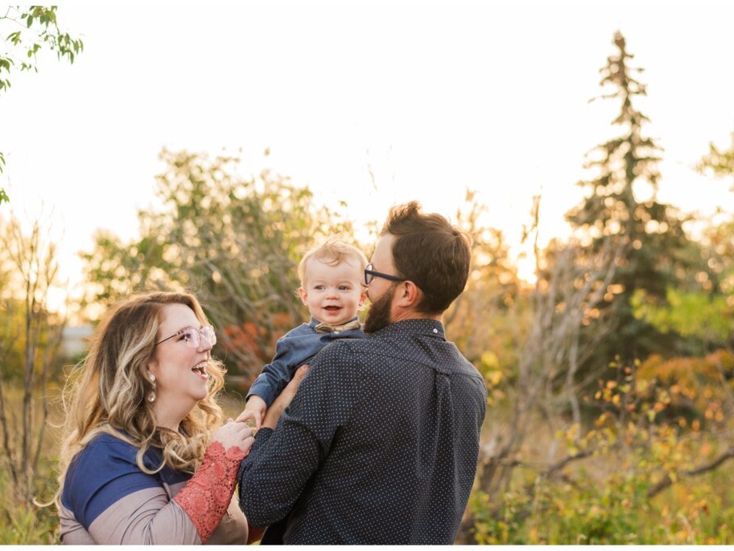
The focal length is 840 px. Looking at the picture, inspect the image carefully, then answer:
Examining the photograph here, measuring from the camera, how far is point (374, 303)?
2.05 metres

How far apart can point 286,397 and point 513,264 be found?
4.28m

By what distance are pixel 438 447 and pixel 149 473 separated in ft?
2.28

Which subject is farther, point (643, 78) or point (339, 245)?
point (643, 78)

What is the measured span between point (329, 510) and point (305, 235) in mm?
3590

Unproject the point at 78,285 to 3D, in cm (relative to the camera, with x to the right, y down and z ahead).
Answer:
(-205, 7, 597)

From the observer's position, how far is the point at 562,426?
7.93m

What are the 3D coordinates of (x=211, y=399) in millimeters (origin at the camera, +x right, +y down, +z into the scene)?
(-467, 372, 2523)

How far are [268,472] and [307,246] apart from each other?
11.5ft

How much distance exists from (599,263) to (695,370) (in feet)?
21.2

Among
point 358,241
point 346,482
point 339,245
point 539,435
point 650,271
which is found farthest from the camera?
point 650,271

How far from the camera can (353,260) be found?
248cm

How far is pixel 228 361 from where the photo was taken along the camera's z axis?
22.8 feet

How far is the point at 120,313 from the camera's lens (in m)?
2.22

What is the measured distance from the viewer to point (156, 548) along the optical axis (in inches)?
75.6

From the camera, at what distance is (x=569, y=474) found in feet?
22.4

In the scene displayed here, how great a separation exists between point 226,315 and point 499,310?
2.58m

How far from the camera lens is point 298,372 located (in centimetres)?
220

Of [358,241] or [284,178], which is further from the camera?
[284,178]

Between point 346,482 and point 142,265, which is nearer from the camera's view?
point 346,482

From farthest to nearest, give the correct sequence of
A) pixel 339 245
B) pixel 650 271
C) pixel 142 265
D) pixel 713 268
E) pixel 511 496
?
1. pixel 650 271
2. pixel 713 268
3. pixel 142 265
4. pixel 511 496
5. pixel 339 245

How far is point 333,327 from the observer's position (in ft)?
7.85

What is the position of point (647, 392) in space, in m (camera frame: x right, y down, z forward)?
(2.45, 1.02, 7.34)
